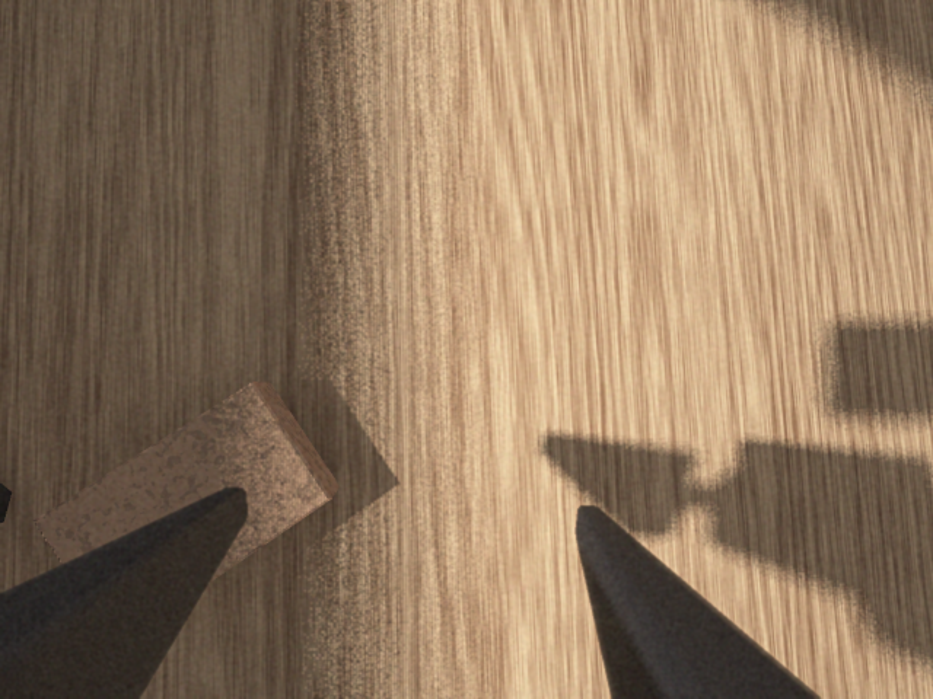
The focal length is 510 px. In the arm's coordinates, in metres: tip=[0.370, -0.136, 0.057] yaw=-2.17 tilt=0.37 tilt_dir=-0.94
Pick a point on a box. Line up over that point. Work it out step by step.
Box: pixel (197, 468)
Going straight down, the gripper lands at: (408, 455)
Error right in the picture ≈ -0.060 m
Error up in the picture ≈ -0.004 m
Picture right, in the arm's axes = (cos(yaw), sin(yaw)) = (cos(-2.17), sin(-2.17)) = (-0.564, -0.826)
Picture up, in the arm's axes = (-sin(yaw), cos(yaw)) = (0.826, -0.564)
Move = error right × picture right + error up × picture up = -0.060 × (-0.564, -0.826) + (-0.004) × (0.826, -0.564) = (0.031, 0.052) m
Target = tip + move = (0.370, -0.136) + (0.031, 0.052) = (0.401, -0.084) m
Length of the move = √(0.031² + 0.052²) = 0.061 m
Already lined up (within 0.02 m)? 0.061 ≥ 0.02, so no
